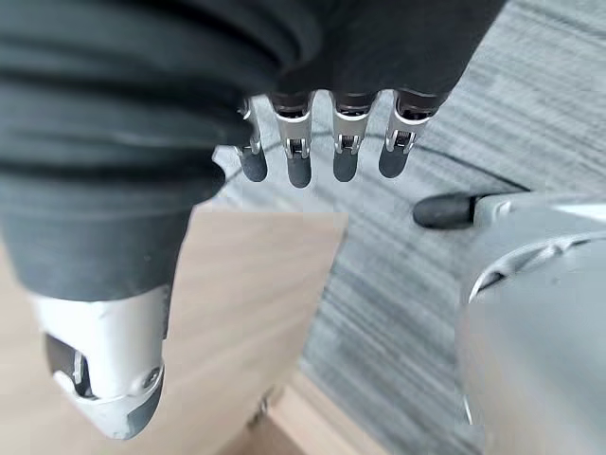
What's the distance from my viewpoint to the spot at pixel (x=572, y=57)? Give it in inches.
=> Approx. 18.3 inches.
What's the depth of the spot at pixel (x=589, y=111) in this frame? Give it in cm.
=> Approx. 46.3 centimetres.
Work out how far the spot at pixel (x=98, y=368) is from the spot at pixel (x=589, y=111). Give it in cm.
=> Approx. 69.4 centimetres.
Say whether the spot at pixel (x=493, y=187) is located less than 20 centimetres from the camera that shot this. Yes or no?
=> No.
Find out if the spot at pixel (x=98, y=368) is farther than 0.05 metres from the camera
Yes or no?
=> Yes.
